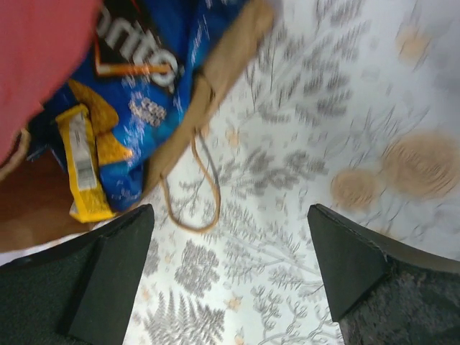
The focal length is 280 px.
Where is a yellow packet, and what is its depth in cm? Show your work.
Pixel: (90, 208)
Edges: (66, 112), (94, 222)
Span in pixels = sqrt((94 - 66)^2 + (222 - 112)^2) = 114 px
True span ≈ 12.1 cm
Distance from the camera = focal length * true span / span in pixels = 280 * 12.1 / 114 = 29.7 cm
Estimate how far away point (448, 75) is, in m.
0.15
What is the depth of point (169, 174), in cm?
30.3
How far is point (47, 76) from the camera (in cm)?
16.0
